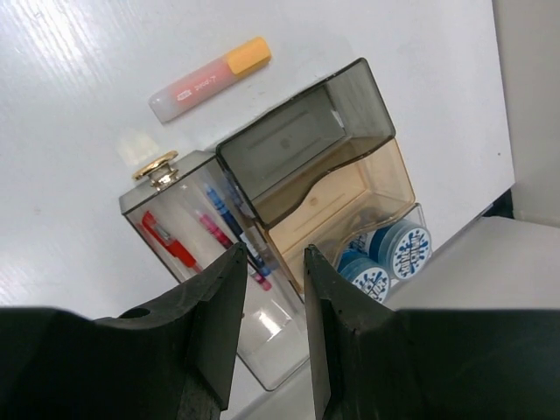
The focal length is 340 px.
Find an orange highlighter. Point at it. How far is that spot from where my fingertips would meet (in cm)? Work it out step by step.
Where the fingertips would meet: pixel (274, 251), depth ~ 14.9 cm
Orange highlighter: pixel (243, 60), depth ~ 30.0 cm
Ahead = object depth - fingertip depth = 30.0 - 14.9 = 15.1 cm
Right of the fingertips ~ -3.3 cm
Down from the fingertips ~ -14.8 cm
Straight-line distance = sqrt(ahead**2 + right**2 + down**2) = sqrt(15.1**2 + (-3.3)**2 + (-14.8)**2) = 21.4 cm
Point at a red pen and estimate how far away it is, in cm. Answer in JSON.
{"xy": [173, 247], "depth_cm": 31.2}
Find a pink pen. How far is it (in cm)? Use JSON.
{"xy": [216, 232], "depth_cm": 32.8}
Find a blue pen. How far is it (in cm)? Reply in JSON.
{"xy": [220, 206], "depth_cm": 32.3}
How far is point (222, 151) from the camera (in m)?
0.320
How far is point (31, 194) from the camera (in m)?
0.260
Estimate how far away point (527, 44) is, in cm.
44.4
